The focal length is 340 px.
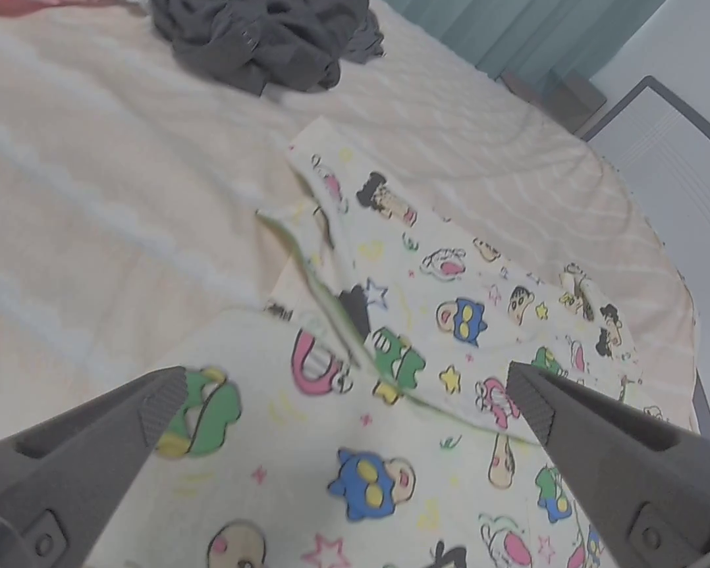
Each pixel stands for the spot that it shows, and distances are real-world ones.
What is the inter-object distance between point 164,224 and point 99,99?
0.127 meters

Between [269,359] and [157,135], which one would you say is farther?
[157,135]

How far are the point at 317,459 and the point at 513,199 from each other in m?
0.480

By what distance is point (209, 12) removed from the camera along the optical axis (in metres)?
0.227

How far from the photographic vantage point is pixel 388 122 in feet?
1.381

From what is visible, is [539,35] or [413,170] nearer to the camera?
[413,170]

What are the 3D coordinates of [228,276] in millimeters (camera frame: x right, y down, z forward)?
(-78, -3, 206)

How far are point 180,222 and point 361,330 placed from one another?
0.136 metres

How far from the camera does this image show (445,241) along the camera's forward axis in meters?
0.336

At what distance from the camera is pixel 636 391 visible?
379mm

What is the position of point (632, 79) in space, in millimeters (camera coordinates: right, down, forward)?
(1206, -791, 1027)

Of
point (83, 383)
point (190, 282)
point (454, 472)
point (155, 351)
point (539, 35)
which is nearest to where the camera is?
point (83, 383)

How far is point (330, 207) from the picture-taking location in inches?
9.88

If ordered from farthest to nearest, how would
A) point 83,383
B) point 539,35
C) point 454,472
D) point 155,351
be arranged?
point 539,35, point 454,472, point 155,351, point 83,383

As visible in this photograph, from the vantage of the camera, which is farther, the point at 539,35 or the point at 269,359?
the point at 539,35

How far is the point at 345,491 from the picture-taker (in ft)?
0.593

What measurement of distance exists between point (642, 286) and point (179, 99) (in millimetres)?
755

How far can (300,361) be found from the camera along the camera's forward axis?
191mm

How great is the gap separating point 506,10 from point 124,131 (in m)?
1.550

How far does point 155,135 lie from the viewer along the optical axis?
0.705 feet

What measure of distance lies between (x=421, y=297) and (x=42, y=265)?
263 millimetres

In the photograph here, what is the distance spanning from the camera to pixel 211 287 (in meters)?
0.197

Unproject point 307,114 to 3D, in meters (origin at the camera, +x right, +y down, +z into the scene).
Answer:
(-0.051, -0.179, 0.331)
